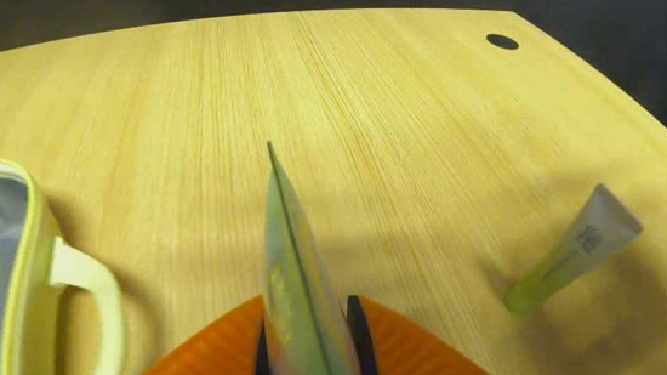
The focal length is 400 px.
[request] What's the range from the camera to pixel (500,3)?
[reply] 54.5cm
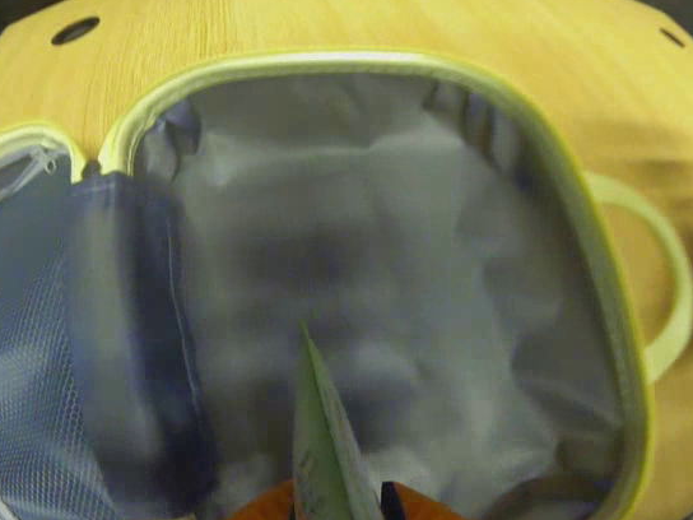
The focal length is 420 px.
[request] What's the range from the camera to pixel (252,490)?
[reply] 15.9cm
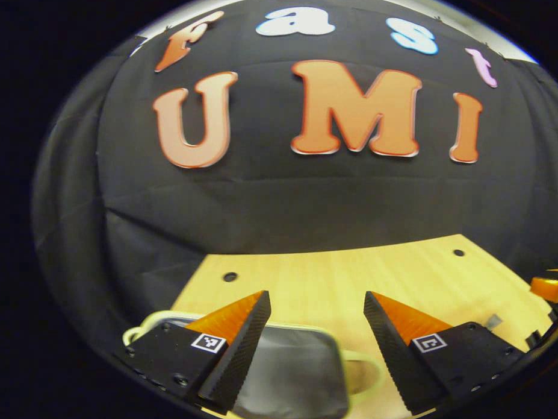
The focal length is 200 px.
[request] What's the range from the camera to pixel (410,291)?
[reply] 34.5cm
